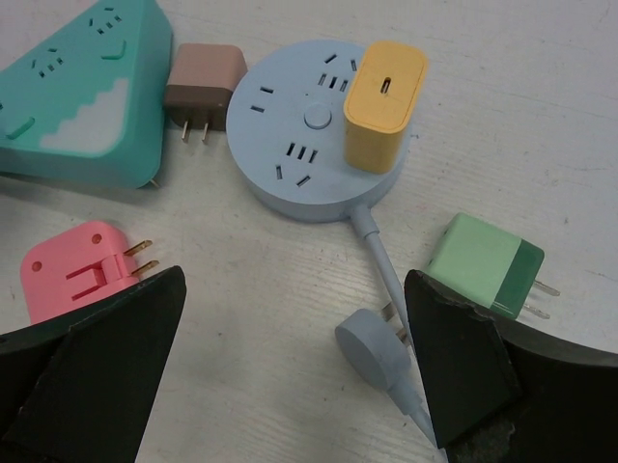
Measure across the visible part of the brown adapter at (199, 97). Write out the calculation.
Physical size ≈ 6.0 cm
Edge pixels: (185, 141), (218, 44)
Size in pixels = √((218 − 185)² + (141 − 44)²) = 102 px
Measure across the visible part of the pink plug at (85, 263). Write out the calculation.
Physical size ≈ 7.1 cm
Edge pixels: (23, 288), (147, 240)
Size in pixels = √((147 − 23)² + (288 − 240)²) = 133 px
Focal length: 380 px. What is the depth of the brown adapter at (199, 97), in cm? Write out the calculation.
Distance from the camera = focal length × physical size / size in pixels = 380 × 6.0 / 102 = 22.4 cm
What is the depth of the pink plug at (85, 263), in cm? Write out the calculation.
Distance from the camera = focal length × physical size / size in pixels = 380 × 7.1 / 133 = 20.3 cm
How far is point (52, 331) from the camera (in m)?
0.084
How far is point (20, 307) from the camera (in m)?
0.217
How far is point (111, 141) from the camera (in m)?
0.183
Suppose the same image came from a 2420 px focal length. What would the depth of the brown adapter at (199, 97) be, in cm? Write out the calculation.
Distance from the camera = focal length × physical size / size in pixels = 2420 × 6.0 / 102 = 142.4 cm
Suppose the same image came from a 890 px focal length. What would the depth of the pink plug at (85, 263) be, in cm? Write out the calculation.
Distance from the camera = focal length × physical size / size in pixels = 890 × 7.1 / 133 = 47.5 cm
